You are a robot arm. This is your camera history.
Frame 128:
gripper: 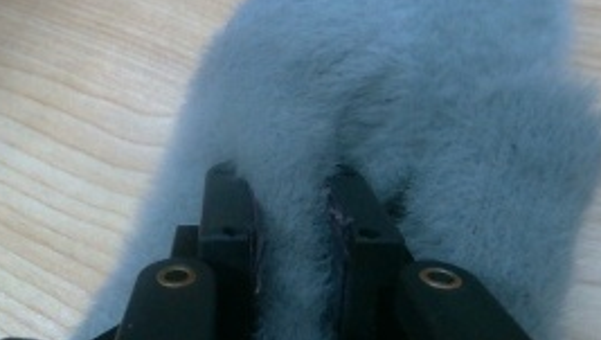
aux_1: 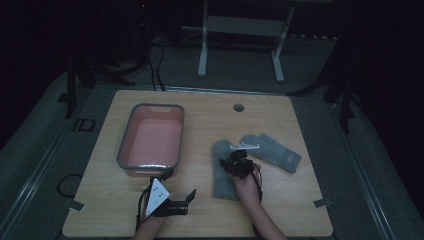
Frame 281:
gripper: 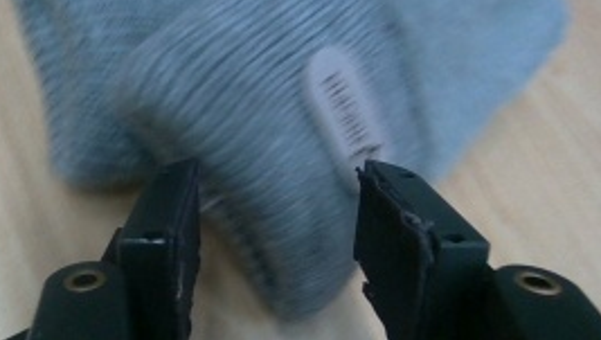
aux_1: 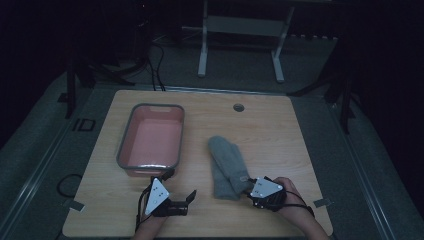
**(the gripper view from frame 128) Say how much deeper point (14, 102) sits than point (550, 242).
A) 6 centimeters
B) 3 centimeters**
A

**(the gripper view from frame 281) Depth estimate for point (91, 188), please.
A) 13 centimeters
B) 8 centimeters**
A

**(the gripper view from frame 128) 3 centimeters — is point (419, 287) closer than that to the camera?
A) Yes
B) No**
B

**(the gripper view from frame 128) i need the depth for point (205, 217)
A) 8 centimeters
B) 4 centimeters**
A

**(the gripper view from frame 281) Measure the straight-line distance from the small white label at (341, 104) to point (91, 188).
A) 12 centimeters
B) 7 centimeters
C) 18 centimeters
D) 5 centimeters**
B

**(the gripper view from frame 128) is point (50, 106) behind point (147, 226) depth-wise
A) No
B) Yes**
B

